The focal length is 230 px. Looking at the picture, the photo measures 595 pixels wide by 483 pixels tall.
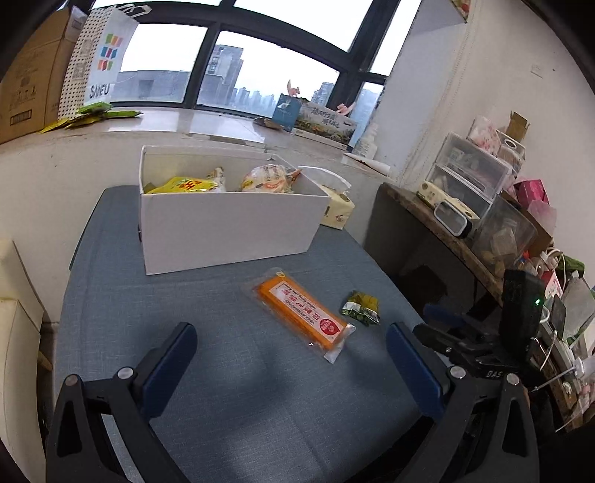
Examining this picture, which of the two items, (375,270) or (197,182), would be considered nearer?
(197,182)

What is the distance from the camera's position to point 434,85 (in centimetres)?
55.8

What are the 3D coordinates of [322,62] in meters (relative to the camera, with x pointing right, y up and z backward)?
(0.147, 0.968, -0.823)

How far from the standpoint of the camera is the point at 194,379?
190 millimetres

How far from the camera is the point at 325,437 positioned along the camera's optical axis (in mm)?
181

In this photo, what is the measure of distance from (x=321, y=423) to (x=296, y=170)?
404 mm

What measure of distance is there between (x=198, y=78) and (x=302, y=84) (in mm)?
510

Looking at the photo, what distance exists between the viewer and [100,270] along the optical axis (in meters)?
0.23

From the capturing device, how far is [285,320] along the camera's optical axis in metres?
0.29

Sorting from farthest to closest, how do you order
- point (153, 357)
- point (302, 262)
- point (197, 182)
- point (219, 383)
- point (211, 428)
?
point (302, 262) > point (197, 182) > point (219, 383) > point (211, 428) > point (153, 357)

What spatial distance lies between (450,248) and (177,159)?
2.346 feet

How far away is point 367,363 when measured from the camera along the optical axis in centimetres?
27.6

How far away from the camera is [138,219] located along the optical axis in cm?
33.4

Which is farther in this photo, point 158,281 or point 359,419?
point 158,281

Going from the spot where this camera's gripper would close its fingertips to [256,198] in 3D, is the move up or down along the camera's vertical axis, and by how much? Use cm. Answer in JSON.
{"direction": "up", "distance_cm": 11.0}

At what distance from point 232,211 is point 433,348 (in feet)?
0.87

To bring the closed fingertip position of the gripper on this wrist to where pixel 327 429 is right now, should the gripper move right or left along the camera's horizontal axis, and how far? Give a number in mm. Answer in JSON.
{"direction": "right", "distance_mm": 36}

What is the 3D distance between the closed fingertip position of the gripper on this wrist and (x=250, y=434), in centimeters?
14.2

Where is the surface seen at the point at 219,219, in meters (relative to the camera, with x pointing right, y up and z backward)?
(-0.091, 0.048, -0.270)

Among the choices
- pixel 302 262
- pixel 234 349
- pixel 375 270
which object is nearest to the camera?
pixel 234 349

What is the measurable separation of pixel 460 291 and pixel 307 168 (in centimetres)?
114.7

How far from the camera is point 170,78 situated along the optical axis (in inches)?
25.10

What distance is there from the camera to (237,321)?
0.27m

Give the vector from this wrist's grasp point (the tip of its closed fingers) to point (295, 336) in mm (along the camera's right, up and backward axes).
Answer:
(3, -65, -147)

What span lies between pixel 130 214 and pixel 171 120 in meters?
0.33

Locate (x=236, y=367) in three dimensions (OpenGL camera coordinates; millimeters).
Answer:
(-60, -117, -218)

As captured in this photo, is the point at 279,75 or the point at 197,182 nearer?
the point at 197,182
